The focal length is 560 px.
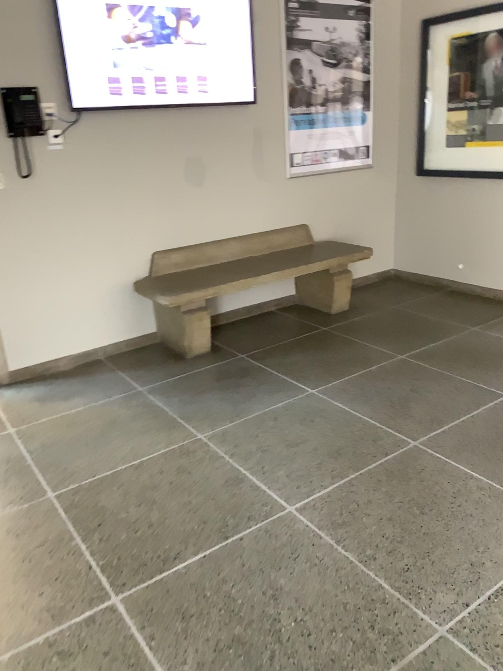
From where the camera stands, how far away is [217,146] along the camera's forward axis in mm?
3795

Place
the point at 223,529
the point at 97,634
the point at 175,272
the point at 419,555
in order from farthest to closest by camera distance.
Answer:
1. the point at 175,272
2. the point at 223,529
3. the point at 419,555
4. the point at 97,634

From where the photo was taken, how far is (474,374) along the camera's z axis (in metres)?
3.04

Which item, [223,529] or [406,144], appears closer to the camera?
[223,529]

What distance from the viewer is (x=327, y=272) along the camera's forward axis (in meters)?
4.04

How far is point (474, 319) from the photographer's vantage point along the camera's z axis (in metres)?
3.85

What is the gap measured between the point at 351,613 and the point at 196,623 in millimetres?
450

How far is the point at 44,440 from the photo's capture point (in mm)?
2662

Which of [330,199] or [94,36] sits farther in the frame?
[330,199]

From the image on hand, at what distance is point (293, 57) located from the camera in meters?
3.94

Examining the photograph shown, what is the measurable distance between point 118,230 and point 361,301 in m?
1.95

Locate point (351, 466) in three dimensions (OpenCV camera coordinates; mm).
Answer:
(416, 571, 2312)

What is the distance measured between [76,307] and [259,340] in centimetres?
119

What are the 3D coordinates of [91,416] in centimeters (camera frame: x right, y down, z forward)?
(-81, 45, 286)

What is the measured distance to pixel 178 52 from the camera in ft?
11.2

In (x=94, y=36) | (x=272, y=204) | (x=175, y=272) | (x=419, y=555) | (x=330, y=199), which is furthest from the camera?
(x=330, y=199)

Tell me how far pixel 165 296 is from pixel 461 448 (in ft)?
6.27

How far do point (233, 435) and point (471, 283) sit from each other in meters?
2.67

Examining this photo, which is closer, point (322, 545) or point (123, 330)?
point (322, 545)

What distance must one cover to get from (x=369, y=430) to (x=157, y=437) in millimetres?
986

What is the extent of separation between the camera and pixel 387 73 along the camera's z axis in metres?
4.47

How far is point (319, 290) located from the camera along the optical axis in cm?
414

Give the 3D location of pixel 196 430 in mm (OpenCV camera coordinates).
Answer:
(-257, 485, 2672)
